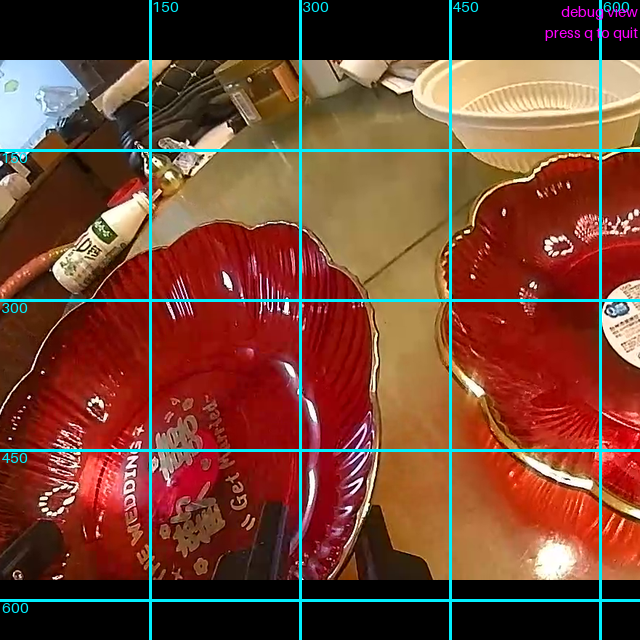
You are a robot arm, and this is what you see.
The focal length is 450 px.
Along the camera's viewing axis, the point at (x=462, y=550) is 14.4 centimeters out.
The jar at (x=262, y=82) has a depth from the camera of 41.1 centimeters.
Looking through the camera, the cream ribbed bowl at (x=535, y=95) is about 25.6 centimeters away.
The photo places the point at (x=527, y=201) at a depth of 16.3 centimeters.
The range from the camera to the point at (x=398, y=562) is 8.4 centimeters.
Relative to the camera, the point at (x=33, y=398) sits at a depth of 19.1 centimeters.
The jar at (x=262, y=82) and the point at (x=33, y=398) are 36.7 centimeters apart.
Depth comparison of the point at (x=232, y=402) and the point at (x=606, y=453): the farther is the point at (x=232, y=402).
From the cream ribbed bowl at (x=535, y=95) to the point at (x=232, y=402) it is 27.7 centimeters.
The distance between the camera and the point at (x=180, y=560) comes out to 14.8 centimeters.
